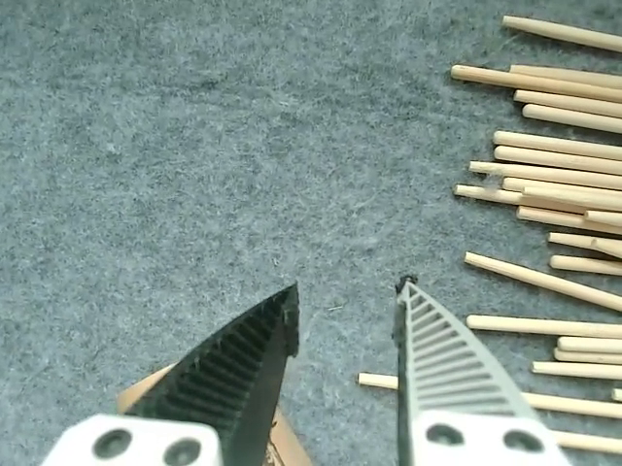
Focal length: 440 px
Given the point at column 306, row 364 and the point at column 431, row 345, the farther one from the lens is the point at column 306, row 364.
The point at column 577, row 260 is at a depth of 18 cm.
The z-distance from the camera to the point at column 148, row 68 is 21 cm.
The image puts the point at column 23, row 114 at a depth of 22 cm.
